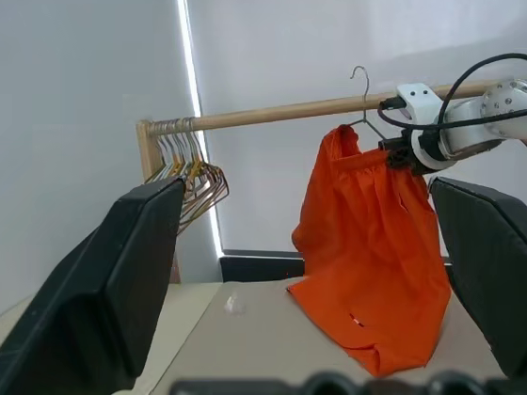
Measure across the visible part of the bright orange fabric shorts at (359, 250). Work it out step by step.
Real size: about 26.2 cm
Edge pixels: (294, 229), (447, 278)
Size in pixels = sqrt((447 - 294)^2 + (278 - 229)^2) = 161 px
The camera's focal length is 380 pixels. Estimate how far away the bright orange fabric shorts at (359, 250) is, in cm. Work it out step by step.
Depth = focal length * real size / size in pixels = 380 * 26.2 / 161 = 61.8 cm
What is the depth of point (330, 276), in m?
0.604
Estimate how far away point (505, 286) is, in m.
0.073
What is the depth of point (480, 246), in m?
0.083
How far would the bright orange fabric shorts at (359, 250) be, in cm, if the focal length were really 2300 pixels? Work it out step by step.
Depth = focal length * real size / size in pixels = 2300 * 26.2 / 161 = 374.3 cm
